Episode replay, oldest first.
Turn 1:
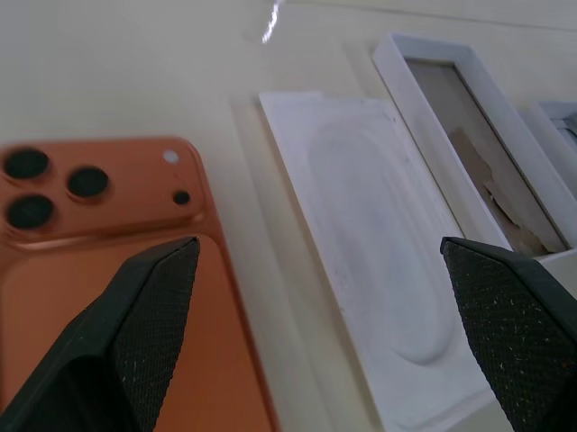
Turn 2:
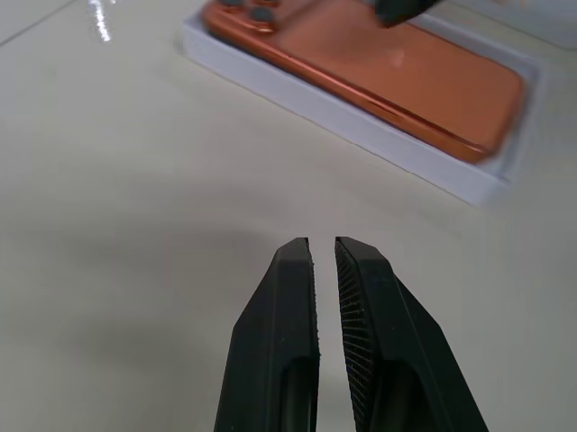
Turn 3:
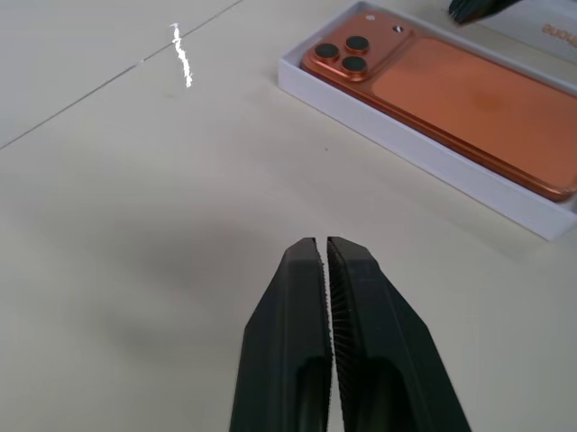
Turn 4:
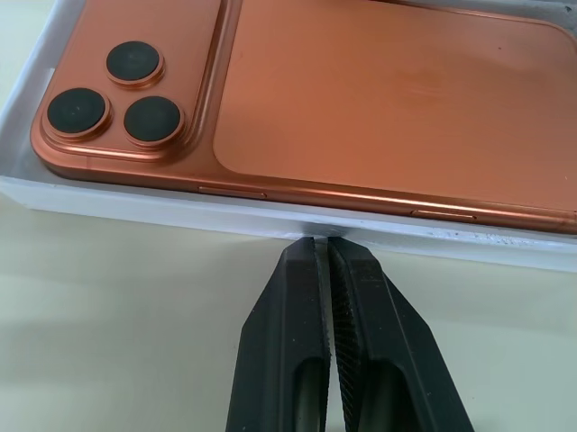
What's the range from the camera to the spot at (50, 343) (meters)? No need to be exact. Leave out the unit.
0.09
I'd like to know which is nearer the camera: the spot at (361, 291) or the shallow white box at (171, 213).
spot at (361, 291)
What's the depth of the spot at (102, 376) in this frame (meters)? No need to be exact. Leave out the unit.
0.09
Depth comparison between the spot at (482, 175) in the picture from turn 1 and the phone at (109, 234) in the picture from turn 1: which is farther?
spot at (482, 175) in the picture from turn 1
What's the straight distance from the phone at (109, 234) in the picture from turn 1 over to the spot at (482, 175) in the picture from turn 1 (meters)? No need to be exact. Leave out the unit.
0.25
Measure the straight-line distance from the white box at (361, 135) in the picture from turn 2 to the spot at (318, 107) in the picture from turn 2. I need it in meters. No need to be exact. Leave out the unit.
0.03
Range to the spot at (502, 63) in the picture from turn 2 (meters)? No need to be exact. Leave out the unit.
0.22
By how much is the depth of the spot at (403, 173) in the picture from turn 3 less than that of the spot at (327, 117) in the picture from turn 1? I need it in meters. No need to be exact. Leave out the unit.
0.03
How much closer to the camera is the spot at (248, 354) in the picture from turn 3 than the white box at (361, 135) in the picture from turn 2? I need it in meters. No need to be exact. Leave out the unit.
0.13
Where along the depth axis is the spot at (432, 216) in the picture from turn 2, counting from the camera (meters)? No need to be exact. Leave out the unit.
0.18
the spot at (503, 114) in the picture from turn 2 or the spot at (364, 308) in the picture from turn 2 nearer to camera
spot at (364, 308) in the picture from turn 2
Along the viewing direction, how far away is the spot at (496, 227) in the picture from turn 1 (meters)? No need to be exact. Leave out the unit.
0.22
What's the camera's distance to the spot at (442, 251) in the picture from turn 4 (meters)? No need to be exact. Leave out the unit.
0.10
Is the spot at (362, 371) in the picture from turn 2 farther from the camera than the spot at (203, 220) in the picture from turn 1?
No.
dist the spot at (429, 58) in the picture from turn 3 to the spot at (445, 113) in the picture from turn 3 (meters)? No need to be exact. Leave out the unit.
0.05
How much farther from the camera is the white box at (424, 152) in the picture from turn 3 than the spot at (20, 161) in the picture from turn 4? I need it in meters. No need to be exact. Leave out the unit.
0.10
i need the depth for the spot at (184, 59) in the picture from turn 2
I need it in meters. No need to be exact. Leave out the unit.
0.22
